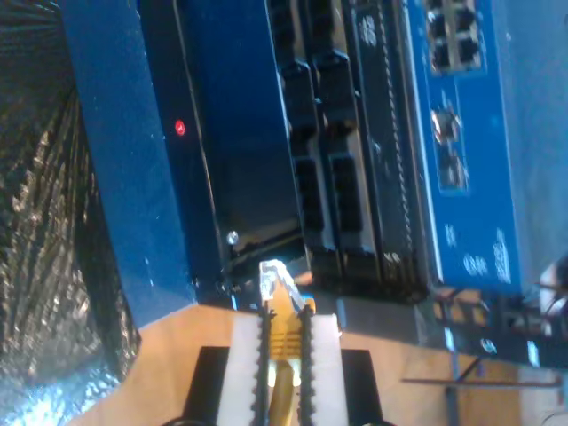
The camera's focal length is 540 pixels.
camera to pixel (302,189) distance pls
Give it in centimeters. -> 33.6 cm
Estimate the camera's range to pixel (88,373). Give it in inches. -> 13.1 in
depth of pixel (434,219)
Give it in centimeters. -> 29.8 cm
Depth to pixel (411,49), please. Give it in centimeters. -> 28.2 cm
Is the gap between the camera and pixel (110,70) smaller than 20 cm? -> nope
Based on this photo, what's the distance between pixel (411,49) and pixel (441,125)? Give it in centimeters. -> 4.3 cm
